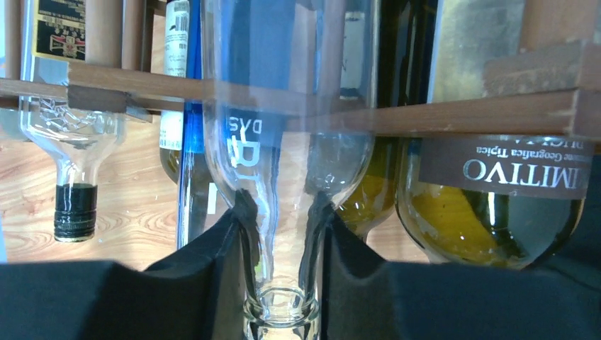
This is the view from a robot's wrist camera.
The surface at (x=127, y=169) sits 0.452 m from the camera.
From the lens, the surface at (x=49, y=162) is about 0.526 m away.
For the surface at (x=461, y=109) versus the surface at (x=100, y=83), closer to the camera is the surface at (x=461, y=109).
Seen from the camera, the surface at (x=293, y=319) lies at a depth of 0.107 m.
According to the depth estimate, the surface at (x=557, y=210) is 0.111 m from the camera.
